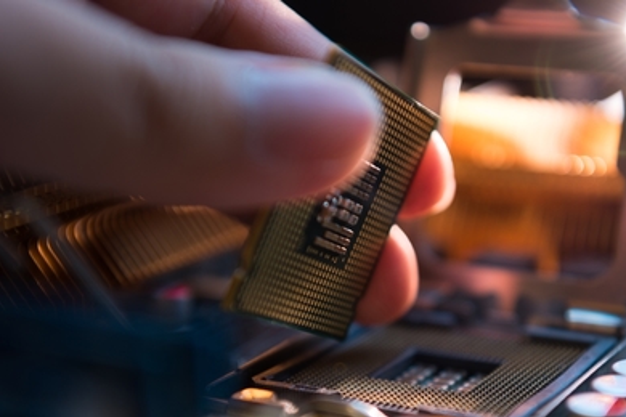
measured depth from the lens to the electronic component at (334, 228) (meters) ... 0.206
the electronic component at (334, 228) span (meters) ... 0.037
